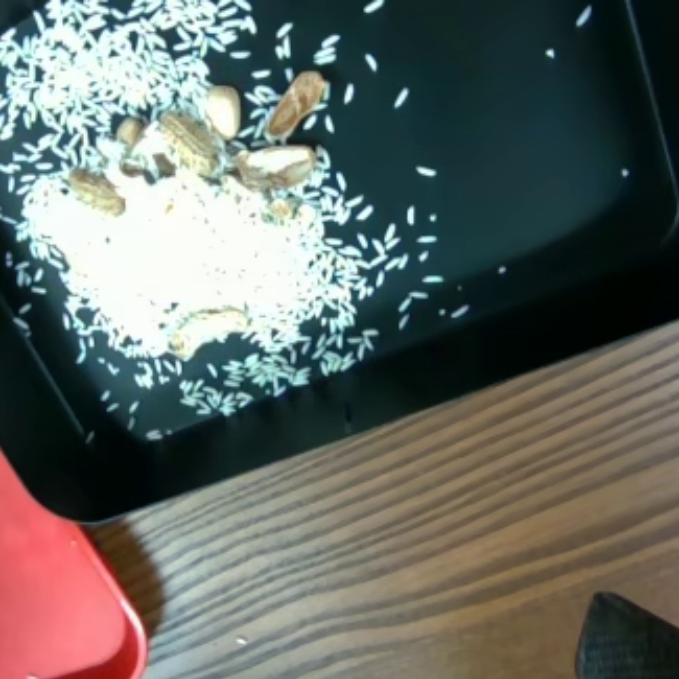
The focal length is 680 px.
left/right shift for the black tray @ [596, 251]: 12.2 cm right.
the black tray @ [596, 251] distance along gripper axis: 16.7 cm.
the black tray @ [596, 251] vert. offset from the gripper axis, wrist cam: 1.1 cm up.
